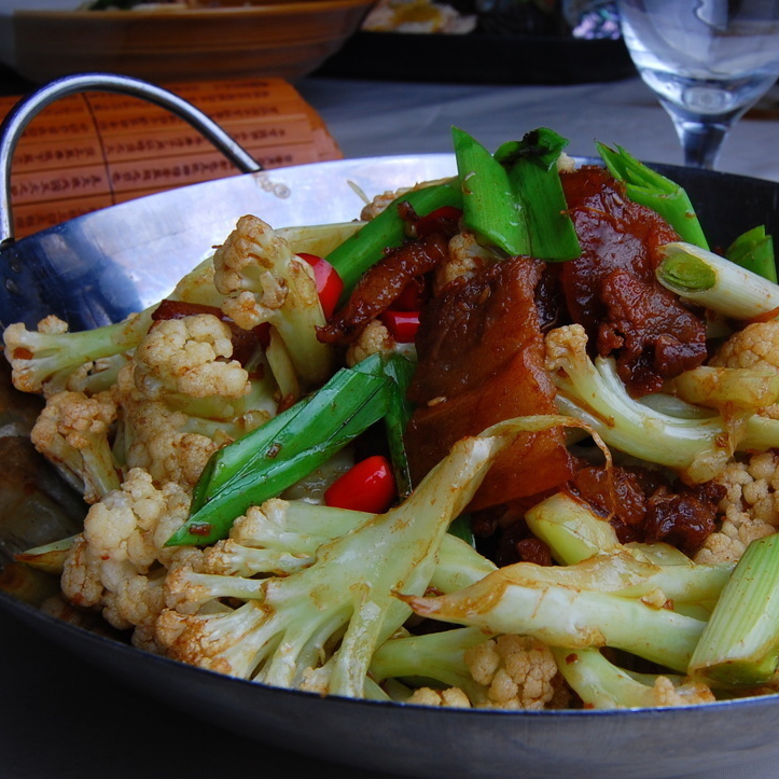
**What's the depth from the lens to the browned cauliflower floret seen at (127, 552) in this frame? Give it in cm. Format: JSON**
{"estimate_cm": 25.3}

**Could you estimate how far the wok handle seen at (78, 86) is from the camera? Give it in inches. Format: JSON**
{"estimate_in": 13.6}

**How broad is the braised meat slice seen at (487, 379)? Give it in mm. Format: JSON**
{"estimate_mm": 28}

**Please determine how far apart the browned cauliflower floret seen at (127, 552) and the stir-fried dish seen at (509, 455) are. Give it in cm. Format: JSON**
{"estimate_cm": 7.6}

